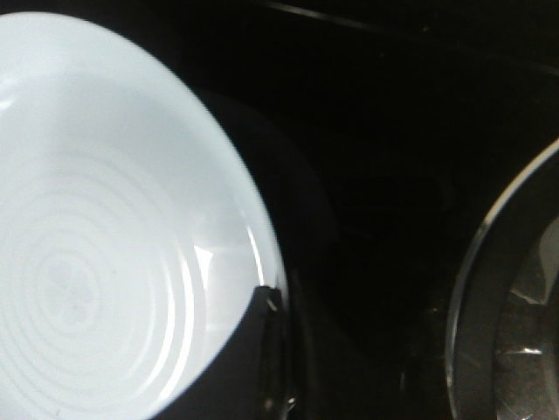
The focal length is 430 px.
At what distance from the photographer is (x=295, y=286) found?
11.1 centimetres

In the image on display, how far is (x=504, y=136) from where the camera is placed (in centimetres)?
14.0

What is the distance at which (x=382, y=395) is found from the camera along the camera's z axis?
0.216ft

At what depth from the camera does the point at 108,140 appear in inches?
5.40

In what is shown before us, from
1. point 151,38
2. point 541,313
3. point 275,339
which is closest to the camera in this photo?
point 275,339

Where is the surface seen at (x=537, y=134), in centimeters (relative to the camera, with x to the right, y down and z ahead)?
(8.2, -2.1, 13.7)

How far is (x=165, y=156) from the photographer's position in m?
0.132

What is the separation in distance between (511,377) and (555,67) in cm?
9.5

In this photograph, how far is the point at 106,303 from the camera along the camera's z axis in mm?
139

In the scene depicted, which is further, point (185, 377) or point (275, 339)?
point (185, 377)

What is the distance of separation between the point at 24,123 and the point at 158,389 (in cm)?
9.6

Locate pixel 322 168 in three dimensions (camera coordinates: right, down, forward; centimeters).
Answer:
(1.7, -1.1, 15.7)

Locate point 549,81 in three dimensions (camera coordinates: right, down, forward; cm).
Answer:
(8.6, -3.7, 13.7)

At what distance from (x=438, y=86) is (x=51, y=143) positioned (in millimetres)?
130

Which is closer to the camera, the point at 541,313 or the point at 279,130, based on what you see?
the point at 541,313

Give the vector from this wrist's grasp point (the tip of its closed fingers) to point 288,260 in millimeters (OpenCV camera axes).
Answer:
(1, -10, 42)

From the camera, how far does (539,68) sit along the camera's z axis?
0.138 meters

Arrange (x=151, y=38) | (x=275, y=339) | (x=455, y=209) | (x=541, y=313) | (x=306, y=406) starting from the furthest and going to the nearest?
(x=151, y=38) → (x=455, y=209) → (x=541, y=313) → (x=275, y=339) → (x=306, y=406)

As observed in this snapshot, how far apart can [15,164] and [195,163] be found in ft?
0.212

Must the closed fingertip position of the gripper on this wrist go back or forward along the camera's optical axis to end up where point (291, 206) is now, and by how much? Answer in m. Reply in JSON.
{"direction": "forward", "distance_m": 0.042}

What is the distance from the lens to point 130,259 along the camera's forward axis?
0.448ft

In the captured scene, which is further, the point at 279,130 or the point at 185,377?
the point at 279,130

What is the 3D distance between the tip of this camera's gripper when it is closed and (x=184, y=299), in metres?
0.036

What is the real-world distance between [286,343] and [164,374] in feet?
0.188

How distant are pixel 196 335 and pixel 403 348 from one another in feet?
0.228

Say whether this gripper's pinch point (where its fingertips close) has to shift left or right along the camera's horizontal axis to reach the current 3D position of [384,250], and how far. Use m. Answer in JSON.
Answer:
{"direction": "right", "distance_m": 0.035}

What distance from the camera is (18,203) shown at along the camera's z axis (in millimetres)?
145
